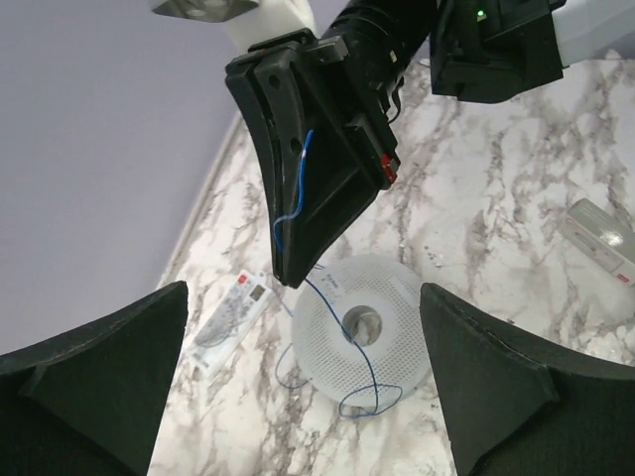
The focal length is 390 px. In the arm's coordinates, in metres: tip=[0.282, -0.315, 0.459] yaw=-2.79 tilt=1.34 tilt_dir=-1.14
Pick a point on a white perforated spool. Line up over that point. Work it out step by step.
White perforated spool: at (378, 283)
Spot straight below the gripper: (415, 387)
Error right in the image ≈ -0.034 m
Error up in the image ≈ 0.135 m
Image right, in the arm's axes = (cos(yaw), sin(yaw)) = (cos(-2.79), sin(-2.79)) = (-0.939, -0.344)
Image up, in the arm's axes = (-sin(yaw), cos(yaw)) = (0.344, -0.939)
Move = error right × image right + error up × image up = -0.034 × (-0.939, -0.344) + 0.135 × (0.344, -0.939) = (0.078, -0.115) m
Goal = tip + move = (0.282, -0.315) + (0.078, -0.115) = (0.360, -0.430) m
Distance to move = √(0.078² + (-0.115)²) = 0.139 m
Lined up before the move (within 0.02 m)? 0.139 ≥ 0.02, so no
